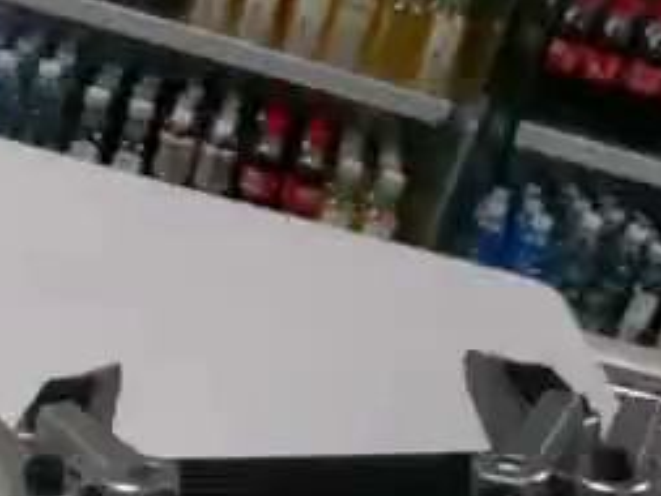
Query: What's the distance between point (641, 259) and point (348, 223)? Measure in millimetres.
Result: 508 millimetres
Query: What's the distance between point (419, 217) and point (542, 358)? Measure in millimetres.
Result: 872 millimetres
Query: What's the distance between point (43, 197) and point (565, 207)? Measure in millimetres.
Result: 1134 millimetres
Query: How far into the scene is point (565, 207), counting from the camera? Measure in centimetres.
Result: 154.0 centimetres
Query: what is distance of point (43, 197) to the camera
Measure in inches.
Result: 22.9 inches
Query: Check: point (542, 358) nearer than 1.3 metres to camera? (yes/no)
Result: Yes
